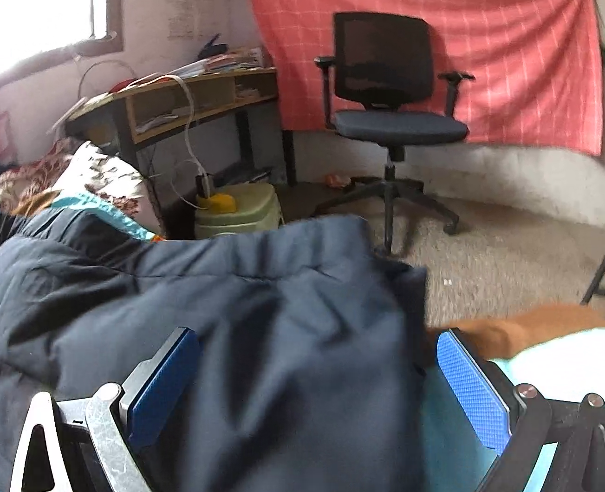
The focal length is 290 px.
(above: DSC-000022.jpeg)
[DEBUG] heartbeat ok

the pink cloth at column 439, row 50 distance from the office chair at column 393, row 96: 36.4 cm.
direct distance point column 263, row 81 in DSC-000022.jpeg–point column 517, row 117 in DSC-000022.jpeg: 127.4 cm.
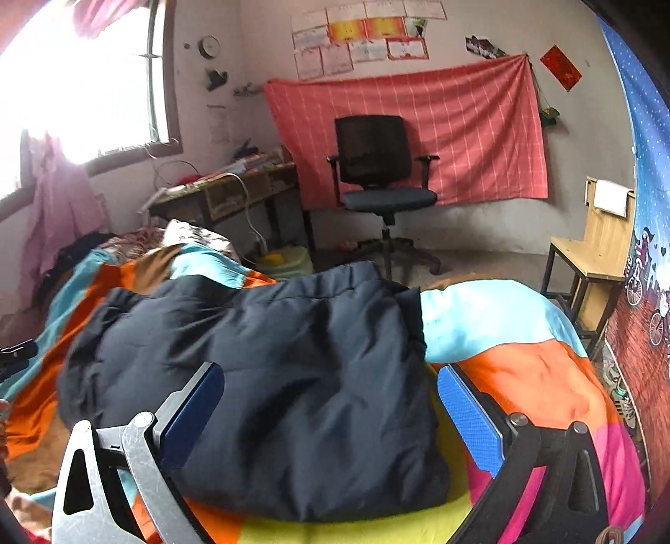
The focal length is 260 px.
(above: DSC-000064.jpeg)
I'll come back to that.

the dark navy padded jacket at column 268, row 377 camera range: 19.9 cm.
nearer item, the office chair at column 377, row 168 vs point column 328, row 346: Point column 328, row 346.
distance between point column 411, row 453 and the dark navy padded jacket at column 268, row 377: 12.8 cm.
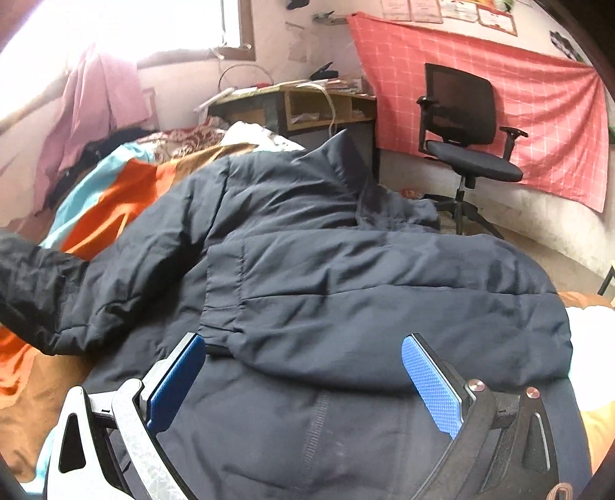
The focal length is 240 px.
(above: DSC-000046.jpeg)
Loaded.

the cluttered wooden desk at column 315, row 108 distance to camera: 73.5 cm.
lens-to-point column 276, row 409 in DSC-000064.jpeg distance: 18.6 cm.
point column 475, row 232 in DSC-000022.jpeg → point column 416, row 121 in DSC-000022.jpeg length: 61.0 cm.
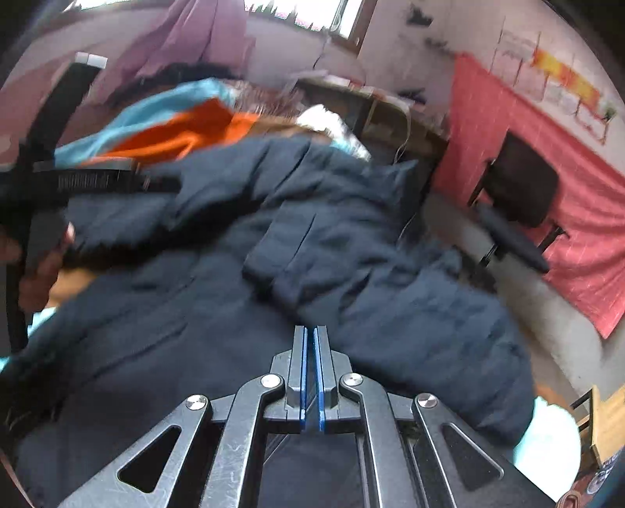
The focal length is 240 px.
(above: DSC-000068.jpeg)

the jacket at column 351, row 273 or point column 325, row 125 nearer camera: The jacket at column 351, row 273.
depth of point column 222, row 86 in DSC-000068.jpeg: 40.8 cm.
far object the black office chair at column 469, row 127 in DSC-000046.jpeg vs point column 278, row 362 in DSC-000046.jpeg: The black office chair at column 469, row 127 in DSC-000046.jpeg.
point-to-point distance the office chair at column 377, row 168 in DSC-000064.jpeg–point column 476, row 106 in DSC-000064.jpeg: 84.2 cm.
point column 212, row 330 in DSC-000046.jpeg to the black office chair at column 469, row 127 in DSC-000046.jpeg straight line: 147.0 cm.
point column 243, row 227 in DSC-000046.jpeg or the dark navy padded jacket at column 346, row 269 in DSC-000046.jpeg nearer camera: The dark navy padded jacket at column 346, row 269 in DSC-000046.jpeg.
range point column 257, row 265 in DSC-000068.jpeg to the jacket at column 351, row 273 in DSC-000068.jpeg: 8.4 cm.
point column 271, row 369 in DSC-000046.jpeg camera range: 15.1 cm.
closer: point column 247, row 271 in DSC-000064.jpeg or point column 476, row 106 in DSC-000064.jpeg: Point column 247, row 271 in DSC-000064.jpeg.
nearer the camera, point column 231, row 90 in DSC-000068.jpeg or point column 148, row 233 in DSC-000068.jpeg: Point column 148, row 233 in DSC-000068.jpeg.
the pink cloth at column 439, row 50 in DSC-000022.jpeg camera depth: 98.8 cm.
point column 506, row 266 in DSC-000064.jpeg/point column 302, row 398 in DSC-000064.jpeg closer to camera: Point column 302, row 398 in DSC-000064.jpeg.
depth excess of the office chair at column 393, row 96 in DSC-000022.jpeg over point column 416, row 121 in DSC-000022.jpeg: 20.1 cm.
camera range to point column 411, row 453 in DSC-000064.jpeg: 15.0 cm.
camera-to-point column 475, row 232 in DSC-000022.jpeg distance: 114.9 cm.
